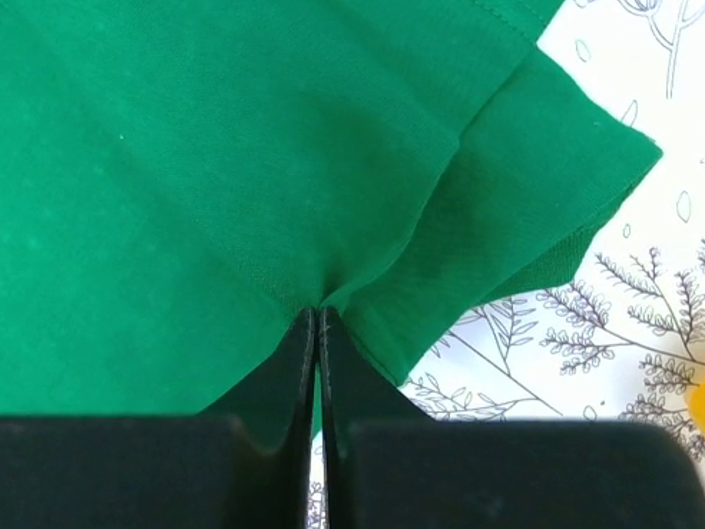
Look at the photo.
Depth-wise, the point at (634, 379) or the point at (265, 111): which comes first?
The point at (265, 111).
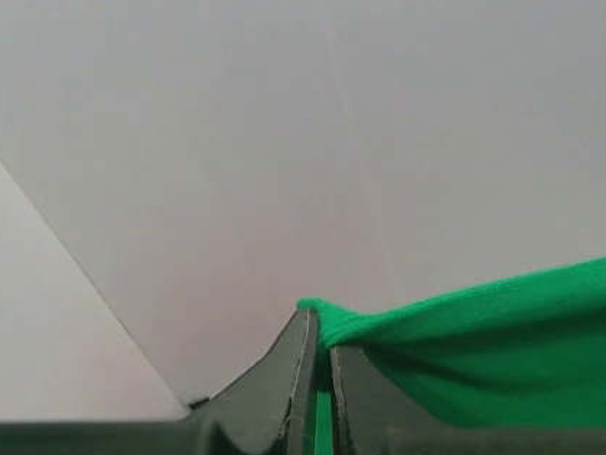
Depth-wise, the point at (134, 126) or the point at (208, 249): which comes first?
The point at (134, 126).
